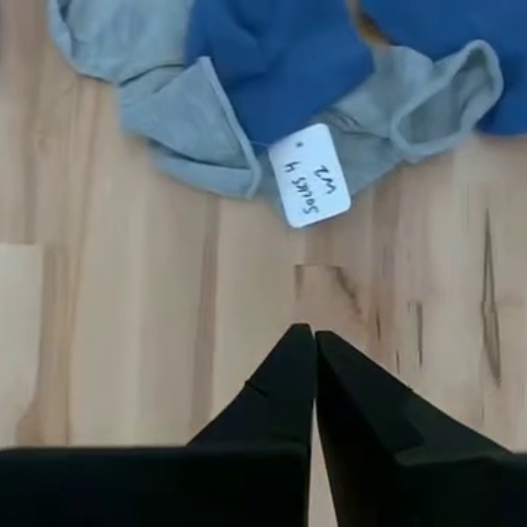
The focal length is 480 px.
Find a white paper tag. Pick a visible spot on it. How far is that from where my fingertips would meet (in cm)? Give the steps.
Where the fingertips would meet: at (315, 346), depth ≈ 10.9 cm
White paper tag: at (302, 154), depth ≈ 25.8 cm
Forward = object depth - fingertip depth = 25.8 - 10.9 = 14.9 cm
Right of the fingertips ≈ 0.7 cm
Down from the fingertips ≈ -7.9 cm
Total distance = sqrt(forward^2 + right^2 + down^2) = sqrt(14.9^2 + 0.7^2 + (-7.9)^2) = 16.9 cm
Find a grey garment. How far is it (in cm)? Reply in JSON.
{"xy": [409, 114], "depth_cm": 24.9}
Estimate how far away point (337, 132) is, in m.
0.26
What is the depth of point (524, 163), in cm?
27.0
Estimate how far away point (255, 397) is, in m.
0.07
